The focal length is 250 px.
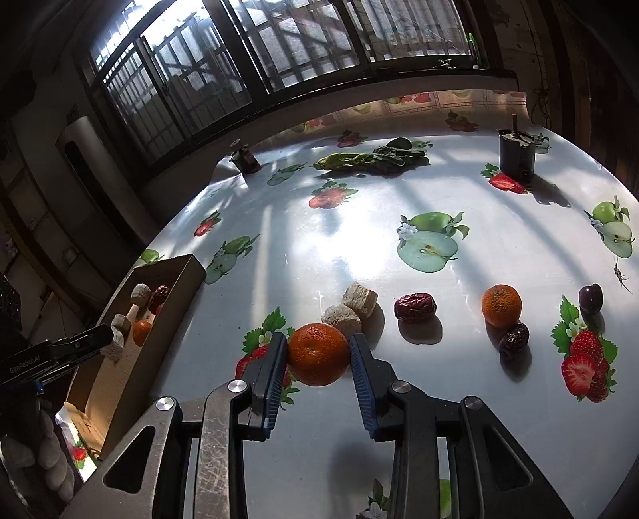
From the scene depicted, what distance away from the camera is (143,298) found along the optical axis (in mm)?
329

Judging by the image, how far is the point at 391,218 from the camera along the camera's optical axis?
10.53 inches

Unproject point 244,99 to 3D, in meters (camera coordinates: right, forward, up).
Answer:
(-0.446, 1.198, 1.104)

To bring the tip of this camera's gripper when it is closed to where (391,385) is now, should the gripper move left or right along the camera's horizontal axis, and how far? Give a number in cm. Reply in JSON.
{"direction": "right", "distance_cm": 2.6}

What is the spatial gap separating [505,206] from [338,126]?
46.9 centimetres

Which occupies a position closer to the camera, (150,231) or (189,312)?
(189,312)

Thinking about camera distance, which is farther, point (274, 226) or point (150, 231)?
point (150, 231)

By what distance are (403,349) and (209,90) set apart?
1.804 m

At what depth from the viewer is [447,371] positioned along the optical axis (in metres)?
0.140

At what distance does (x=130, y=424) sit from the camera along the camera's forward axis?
17.3cm

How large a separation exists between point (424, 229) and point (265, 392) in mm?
227

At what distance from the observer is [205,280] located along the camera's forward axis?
1.056 ft

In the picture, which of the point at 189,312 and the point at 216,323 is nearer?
the point at 216,323

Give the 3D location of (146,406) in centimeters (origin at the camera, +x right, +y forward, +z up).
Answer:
(-19.5, 20.2, -15.0)

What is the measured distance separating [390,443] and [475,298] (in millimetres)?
127

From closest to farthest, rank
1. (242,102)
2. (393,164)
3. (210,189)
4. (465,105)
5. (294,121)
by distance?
1. (393,164)
2. (465,105)
3. (210,189)
4. (294,121)
5. (242,102)

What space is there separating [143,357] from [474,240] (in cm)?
37.0

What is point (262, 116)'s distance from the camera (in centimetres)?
110.9

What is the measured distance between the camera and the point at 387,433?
0.064 meters

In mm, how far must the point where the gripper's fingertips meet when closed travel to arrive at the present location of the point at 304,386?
65

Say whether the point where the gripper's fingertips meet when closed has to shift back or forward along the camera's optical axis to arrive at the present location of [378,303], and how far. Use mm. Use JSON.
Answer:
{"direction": "forward", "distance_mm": 71}

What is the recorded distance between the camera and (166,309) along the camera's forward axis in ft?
0.837

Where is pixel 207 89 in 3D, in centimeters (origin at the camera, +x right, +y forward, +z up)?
(-72.0, 115.3, 123.5)

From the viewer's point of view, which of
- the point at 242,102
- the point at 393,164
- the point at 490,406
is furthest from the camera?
the point at 242,102

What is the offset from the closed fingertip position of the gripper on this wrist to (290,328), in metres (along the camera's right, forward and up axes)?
(-0.024, 0.086, -0.011)

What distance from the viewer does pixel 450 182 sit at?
10.98 inches

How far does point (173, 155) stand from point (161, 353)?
6.142ft
